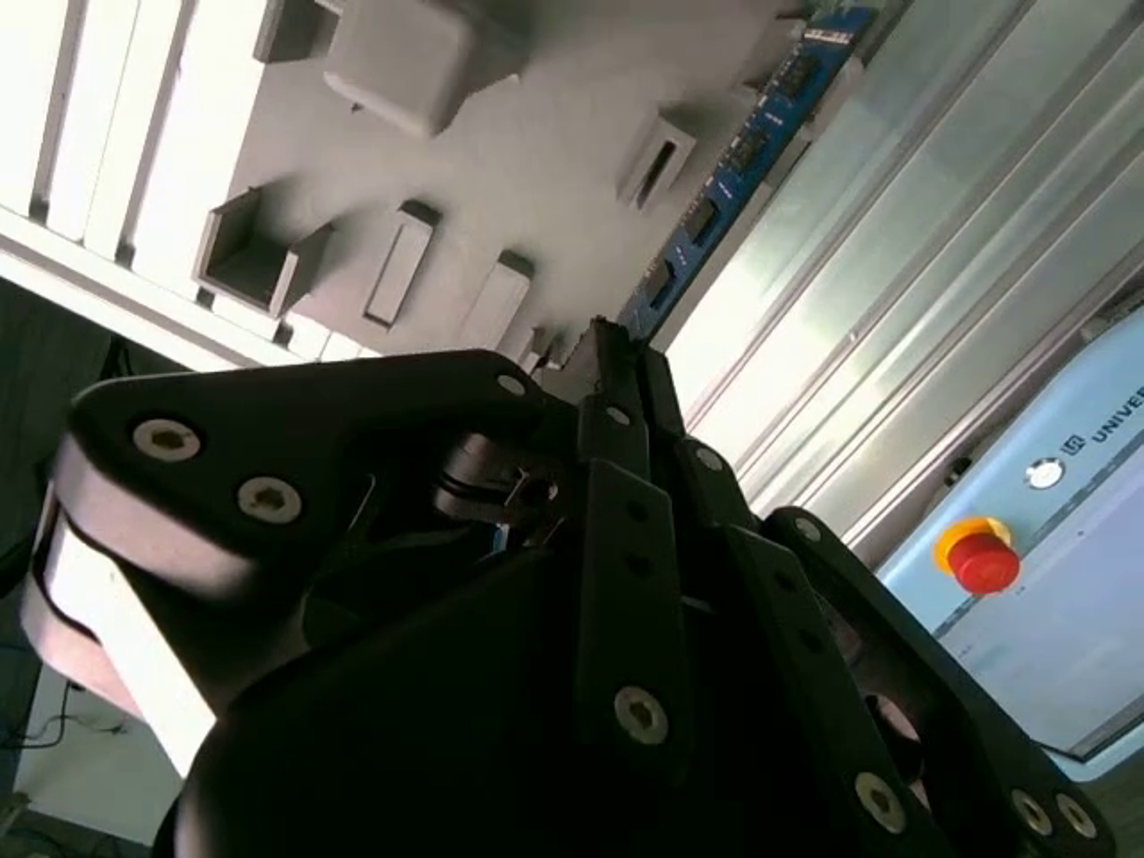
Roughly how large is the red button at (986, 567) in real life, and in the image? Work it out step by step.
Physical size ~ 3.0 cm
Edge pixels: (959, 540), (1006, 587)
Size in pixels = sqrt((1006 - 959)**2 + (587 - 540)**2) = 66 px
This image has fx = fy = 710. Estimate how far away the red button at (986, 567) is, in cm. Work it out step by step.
Depth = focal length * physical size / size in pixels = 710 * 3.0 / 66 = 32.3 cm
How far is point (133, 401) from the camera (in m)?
0.076
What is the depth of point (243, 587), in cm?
7.0
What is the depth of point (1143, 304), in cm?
29.4
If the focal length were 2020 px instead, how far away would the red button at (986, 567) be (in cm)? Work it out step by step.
Depth = focal length * physical size / size in pixels = 2020 * 3.0 / 66 = 91.8 cm
